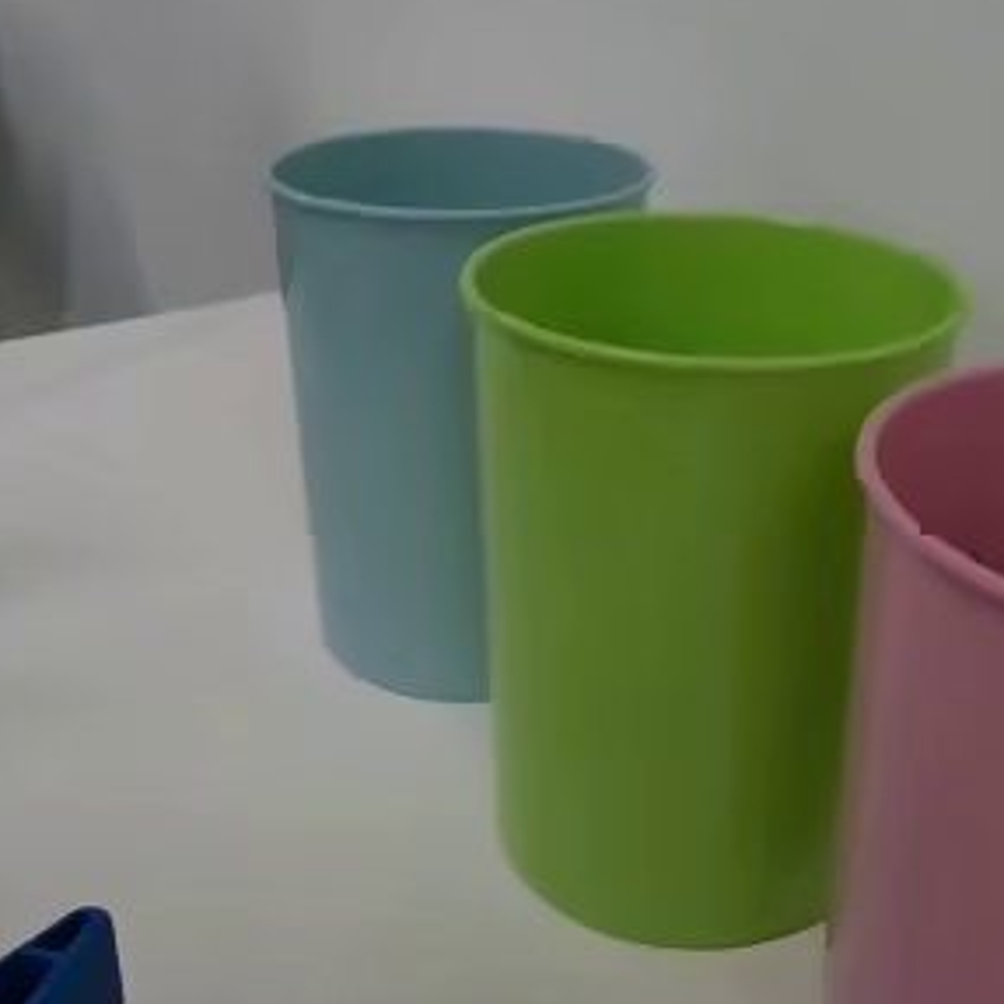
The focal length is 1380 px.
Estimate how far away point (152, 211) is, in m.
1.492
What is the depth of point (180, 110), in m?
1.342
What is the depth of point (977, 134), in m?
0.593
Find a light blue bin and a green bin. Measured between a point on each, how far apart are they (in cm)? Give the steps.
Light blue bin: pixel (369, 260), depth ≈ 51.9 cm
Green bin: pixel (673, 508), depth ≈ 40.1 cm
Difference in the image plane ≈ 14.7 cm
Depth difference = 51.9 − 40.1 = 11.8 cm
Distance = √(difference in the image plane² + depth difference²) = √(14.7² + 11.8²) = 18.9 cm
